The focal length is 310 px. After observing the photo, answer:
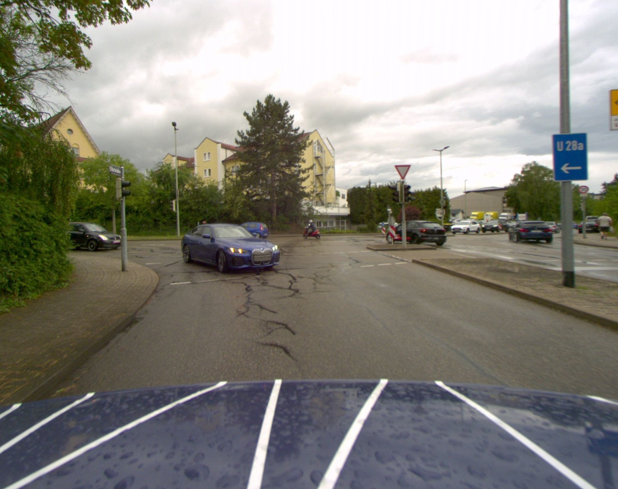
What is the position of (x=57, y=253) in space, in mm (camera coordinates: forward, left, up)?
(6394, 5563, -211)

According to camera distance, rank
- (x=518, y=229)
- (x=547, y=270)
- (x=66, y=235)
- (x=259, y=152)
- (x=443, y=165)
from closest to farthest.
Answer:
(x=66, y=235) → (x=547, y=270) → (x=518, y=229) → (x=443, y=165) → (x=259, y=152)

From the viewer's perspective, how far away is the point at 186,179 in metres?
33.9

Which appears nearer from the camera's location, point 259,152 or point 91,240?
point 91,240

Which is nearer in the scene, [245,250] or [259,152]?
[245,250]

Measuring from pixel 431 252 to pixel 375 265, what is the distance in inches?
195

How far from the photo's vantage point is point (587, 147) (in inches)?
245

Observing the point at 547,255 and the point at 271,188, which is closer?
the point at 547,255

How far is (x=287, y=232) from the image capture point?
36995 millimetres

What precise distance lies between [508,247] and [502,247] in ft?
0.83

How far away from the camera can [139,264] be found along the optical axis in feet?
37.9

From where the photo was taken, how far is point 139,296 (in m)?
6.56

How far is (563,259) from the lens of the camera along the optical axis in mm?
12271

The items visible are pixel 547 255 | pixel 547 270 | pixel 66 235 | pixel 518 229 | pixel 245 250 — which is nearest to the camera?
pixel 66 235

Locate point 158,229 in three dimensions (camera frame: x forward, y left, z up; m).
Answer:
(33.32, 16.91, 1.62)

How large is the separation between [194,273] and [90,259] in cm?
580

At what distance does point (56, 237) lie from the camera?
6.37 m

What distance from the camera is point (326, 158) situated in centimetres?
5707

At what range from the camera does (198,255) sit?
1046 cm

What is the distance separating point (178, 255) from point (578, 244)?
22608 mm

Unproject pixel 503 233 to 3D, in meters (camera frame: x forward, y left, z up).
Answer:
(37.62, -21.52, 1.35)

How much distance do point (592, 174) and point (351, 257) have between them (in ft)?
26.2

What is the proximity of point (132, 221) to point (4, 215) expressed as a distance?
1220 inches
